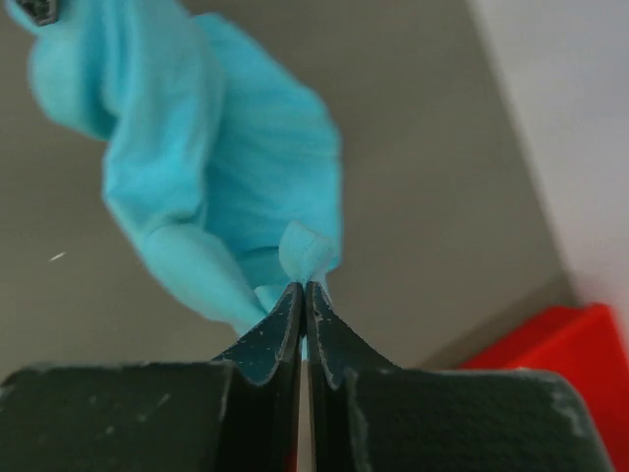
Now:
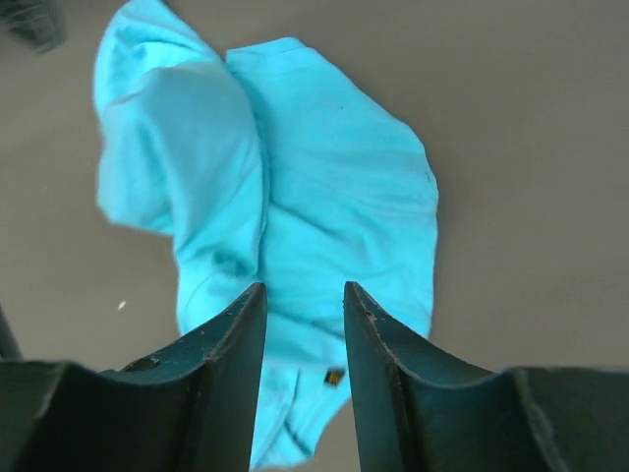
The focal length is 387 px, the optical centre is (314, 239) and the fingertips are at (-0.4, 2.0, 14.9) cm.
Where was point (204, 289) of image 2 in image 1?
[157, 235]
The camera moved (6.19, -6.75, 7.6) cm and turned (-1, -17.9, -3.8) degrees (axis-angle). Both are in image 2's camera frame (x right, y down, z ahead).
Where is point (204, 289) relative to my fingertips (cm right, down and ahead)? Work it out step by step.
Match in image 1: (157, 235)
Lens distortion: small
With the camera's turn undone = (157, 235) rotated by (1, 17.9, 3.8) degrees = (286, 223)
Shift in x = 286 - 204 = 82 px
Pixels from centre = 286 - 314 = -28 px
Depth = (focal length · move right - pixels from centre · move ahead) / shift = (387 · 6.19 - (-28) · 7.6) / 82 = (2395.53 - (-212.8)) / 82 = 2608.33 / 82 = 31.8 cm
Right of the camera = (x - centre x) · depth / focal length = (204 - 314) · 31.8 / 387 = -9.0 cm
Down from the camera = (y - centre y) · depth / focal length = (289 - 239) · 31.8 / 387 = 4.1 cm
From the fingertips = (right, down, depth) - fingertips = (-9.0, 4.1, 31.8) - (-0.4, 2.0, 14.9) = (-8.6, 2.1, 16.9) cm
Is that point where the fingertips would close? no
